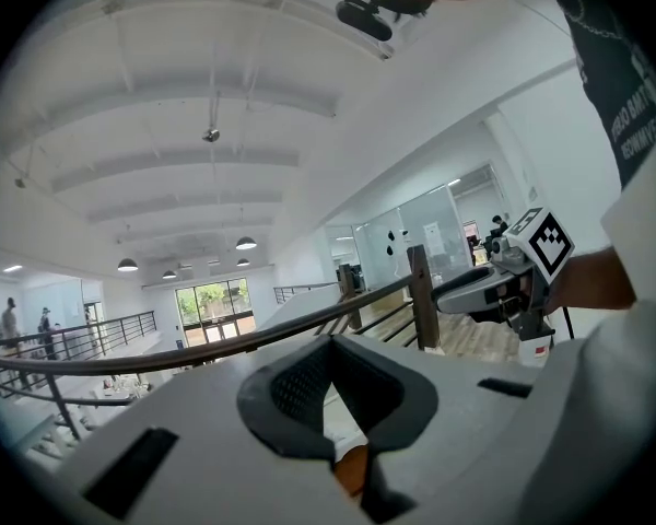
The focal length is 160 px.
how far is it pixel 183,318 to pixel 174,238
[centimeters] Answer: 365.4
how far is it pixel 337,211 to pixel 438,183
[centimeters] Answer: 233.7
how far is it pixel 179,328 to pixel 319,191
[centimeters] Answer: 827.7
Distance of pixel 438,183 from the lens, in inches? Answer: 114.9
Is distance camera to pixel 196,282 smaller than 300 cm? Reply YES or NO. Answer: NO
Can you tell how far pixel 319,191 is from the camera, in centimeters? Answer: 299.2
